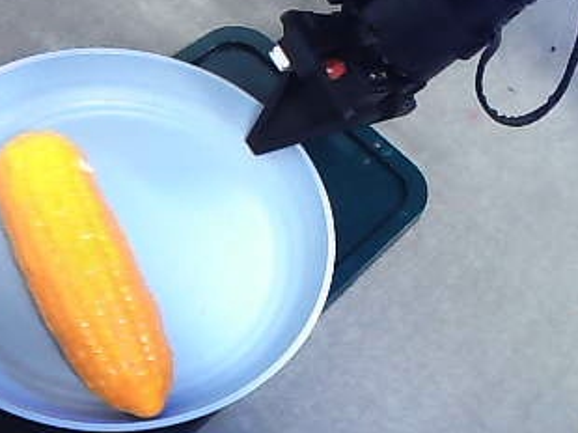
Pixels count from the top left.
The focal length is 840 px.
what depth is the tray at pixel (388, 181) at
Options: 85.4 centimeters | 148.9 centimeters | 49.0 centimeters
49.0 centimeters

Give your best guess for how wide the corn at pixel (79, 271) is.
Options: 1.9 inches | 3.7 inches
1.9 inches

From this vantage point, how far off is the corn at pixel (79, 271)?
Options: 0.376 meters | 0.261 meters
0.376 meters

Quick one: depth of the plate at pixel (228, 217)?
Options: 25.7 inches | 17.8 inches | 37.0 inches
17.8 inches

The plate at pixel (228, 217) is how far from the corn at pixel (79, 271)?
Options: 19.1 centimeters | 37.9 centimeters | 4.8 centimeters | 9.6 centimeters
9.6 centimeters

